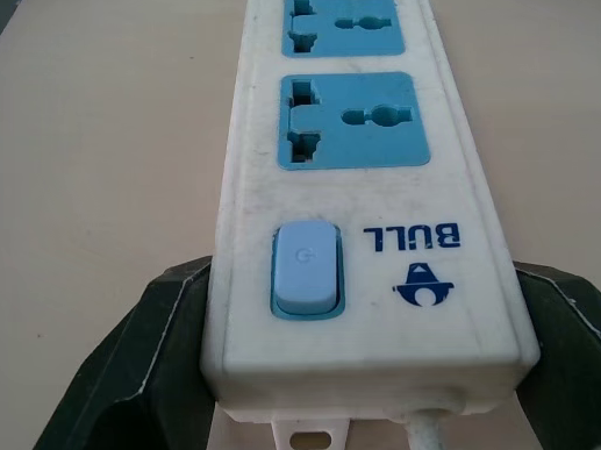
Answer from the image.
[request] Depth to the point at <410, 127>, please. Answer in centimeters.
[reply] Approx. 10.0 cm.
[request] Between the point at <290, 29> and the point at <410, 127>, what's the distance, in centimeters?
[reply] Approx. 4.9 cm.
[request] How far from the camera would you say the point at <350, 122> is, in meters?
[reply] Approx. 0.108 m.
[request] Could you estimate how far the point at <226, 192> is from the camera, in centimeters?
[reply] Approx. 9.4 cm.
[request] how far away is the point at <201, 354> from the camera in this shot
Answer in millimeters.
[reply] Approx. 76 mm.
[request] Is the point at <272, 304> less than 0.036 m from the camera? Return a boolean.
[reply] False
